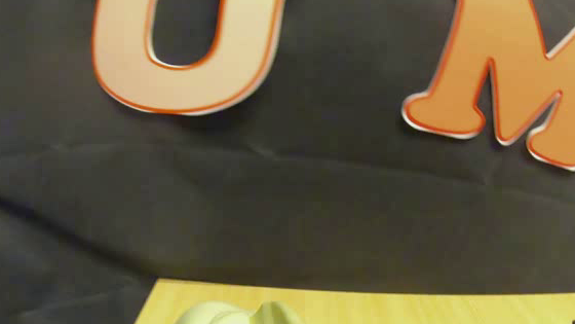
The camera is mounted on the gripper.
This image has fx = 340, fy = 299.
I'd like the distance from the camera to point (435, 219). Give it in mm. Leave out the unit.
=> 496
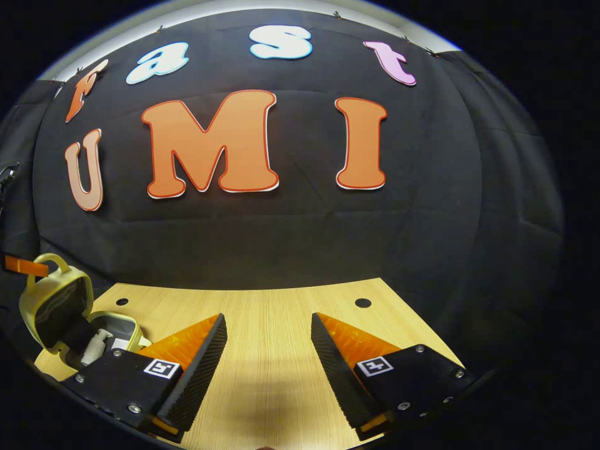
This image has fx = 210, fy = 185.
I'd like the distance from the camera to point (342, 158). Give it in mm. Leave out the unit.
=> 456
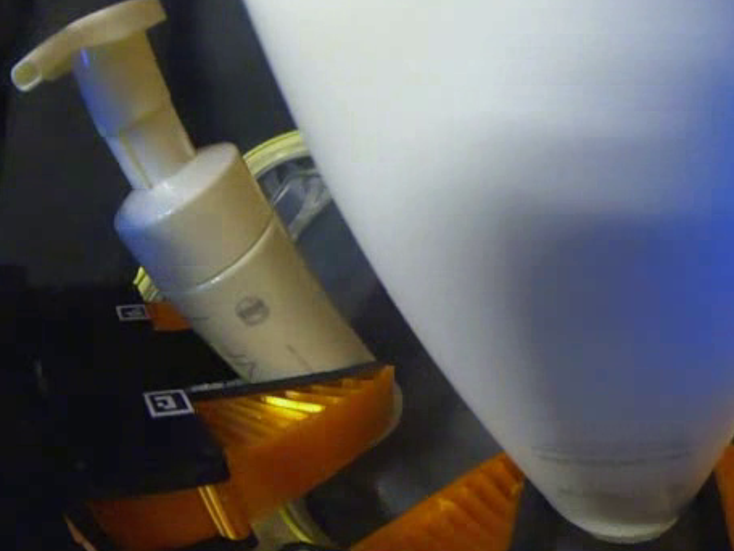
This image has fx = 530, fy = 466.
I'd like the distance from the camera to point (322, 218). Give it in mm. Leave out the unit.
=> 366
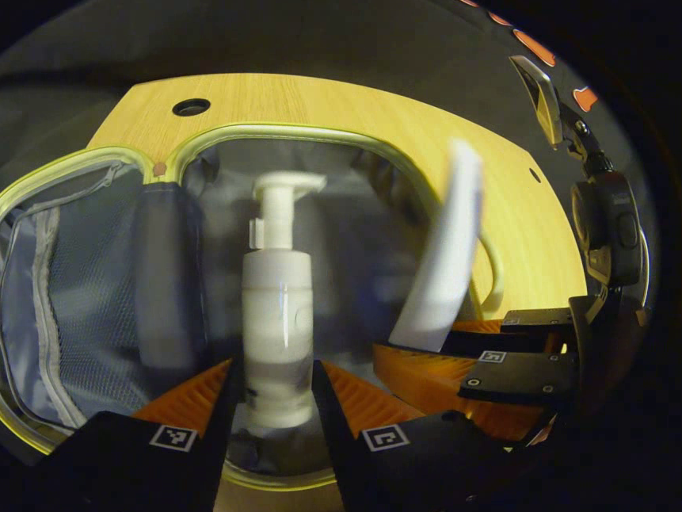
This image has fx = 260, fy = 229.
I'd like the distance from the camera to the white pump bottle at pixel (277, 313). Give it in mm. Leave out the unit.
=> 125
